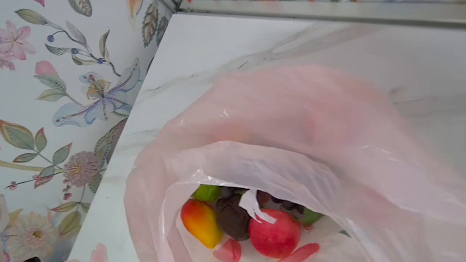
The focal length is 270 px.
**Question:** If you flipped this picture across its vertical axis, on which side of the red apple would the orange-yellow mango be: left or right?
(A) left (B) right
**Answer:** (B) right

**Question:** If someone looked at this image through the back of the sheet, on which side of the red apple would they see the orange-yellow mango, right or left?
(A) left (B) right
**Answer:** (B) right

